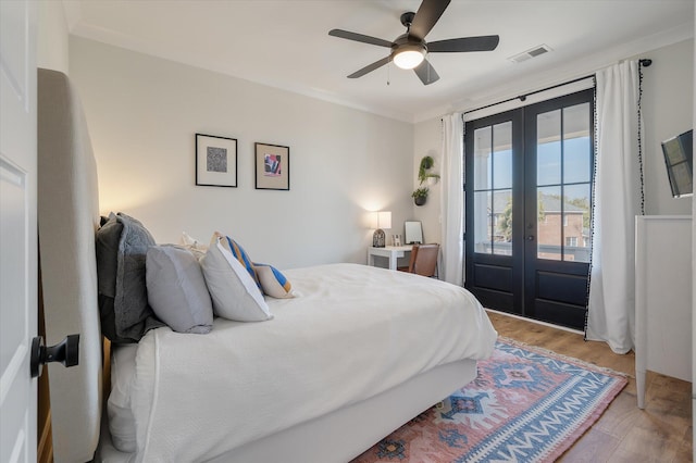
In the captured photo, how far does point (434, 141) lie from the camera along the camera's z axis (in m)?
4.77

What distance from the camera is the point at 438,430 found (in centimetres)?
178

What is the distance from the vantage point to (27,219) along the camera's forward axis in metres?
0.61

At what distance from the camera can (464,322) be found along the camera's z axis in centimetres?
189

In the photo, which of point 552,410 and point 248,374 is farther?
point 552,410

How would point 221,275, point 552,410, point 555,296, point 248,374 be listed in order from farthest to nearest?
point 555,296 > point 552,410 > point 221,275 > point 248,374

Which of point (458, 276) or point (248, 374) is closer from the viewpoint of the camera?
point (248, 374)

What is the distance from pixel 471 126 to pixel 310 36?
246cm

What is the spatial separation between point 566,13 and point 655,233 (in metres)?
1.77

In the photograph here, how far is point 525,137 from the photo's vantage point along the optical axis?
373 centimetres

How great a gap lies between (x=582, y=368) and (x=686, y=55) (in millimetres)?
2717

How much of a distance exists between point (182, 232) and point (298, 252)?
4.15ft

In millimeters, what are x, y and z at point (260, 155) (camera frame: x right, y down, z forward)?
(-946, -817, 3551)

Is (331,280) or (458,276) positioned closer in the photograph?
(331,280)

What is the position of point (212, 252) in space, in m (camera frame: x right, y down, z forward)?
(-0.58, 0.09, 1.40)

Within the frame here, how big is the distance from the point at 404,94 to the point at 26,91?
400 cm

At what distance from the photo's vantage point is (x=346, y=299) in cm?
178

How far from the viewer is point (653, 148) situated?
2.90 m

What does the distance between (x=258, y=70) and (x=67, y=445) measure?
11.1ft

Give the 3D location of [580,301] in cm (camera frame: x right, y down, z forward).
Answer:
(236, 71, 335)

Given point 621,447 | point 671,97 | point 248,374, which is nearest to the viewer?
point 248,374

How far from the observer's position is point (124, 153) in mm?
2834

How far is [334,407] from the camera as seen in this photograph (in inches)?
53.2
